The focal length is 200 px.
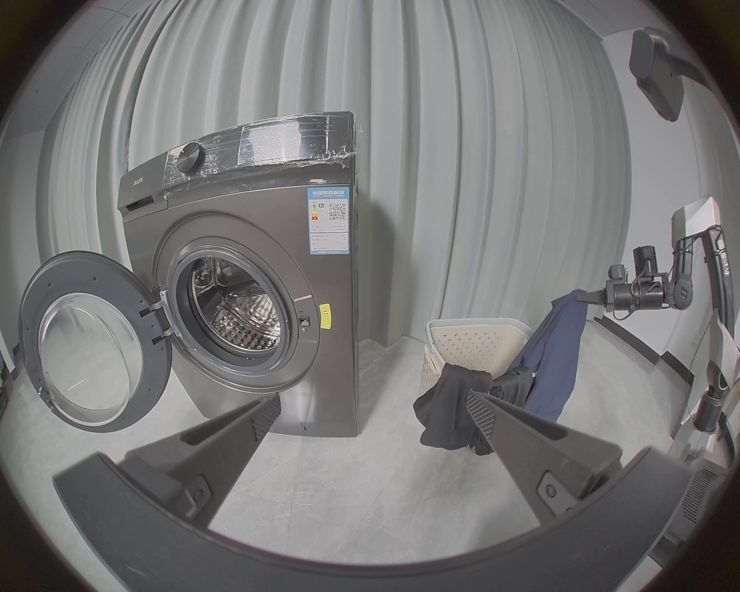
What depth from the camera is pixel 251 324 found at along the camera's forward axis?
65.7cm

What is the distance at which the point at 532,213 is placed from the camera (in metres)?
0.846

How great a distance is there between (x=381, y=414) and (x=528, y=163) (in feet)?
4.560

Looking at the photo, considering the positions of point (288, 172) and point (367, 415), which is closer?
point (288, 172)

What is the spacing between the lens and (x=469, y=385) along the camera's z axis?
0.383 m

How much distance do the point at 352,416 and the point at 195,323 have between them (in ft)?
1.660

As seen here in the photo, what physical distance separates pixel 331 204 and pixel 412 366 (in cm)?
82.6

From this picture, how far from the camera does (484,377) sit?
1.272 ft

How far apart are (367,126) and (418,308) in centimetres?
89.3

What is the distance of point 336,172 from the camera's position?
0.914 feet

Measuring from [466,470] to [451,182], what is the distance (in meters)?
1.062

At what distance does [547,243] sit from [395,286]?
994mm

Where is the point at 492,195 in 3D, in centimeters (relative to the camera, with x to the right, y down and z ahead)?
(61.5, -49.9, 84.4)

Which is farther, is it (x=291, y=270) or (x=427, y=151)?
(x=427, y=151)

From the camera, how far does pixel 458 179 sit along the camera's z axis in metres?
0.779

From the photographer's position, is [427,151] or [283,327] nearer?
[283,327]

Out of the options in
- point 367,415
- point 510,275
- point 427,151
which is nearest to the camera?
point 367,415

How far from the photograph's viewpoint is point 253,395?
471 mm

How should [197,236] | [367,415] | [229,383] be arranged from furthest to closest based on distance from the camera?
[367,415], [229,383], [197,236]

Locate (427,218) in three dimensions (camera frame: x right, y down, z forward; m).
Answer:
(0.261, -0.350, 0.863)

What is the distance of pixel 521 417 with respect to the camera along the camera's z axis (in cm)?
6.1

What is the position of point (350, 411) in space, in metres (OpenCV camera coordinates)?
(-0.054, 0.322, 0.504)

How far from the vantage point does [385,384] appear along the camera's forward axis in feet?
2.651
